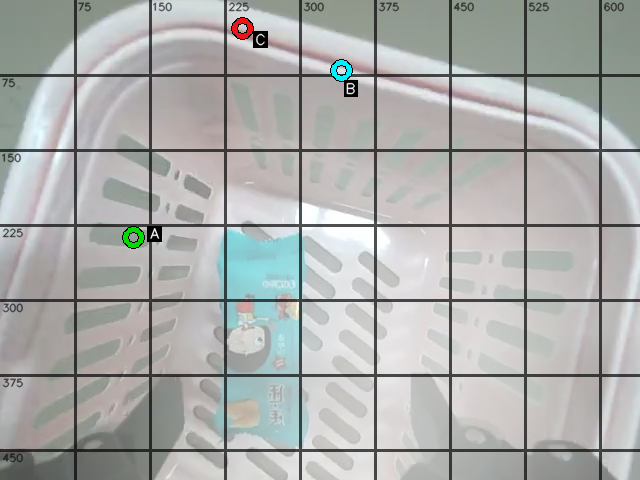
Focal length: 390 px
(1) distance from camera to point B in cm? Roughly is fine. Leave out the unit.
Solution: 12
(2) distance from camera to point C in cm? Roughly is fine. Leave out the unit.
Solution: 12
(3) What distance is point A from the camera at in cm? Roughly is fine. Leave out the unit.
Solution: 16
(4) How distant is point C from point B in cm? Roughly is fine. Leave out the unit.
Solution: 3
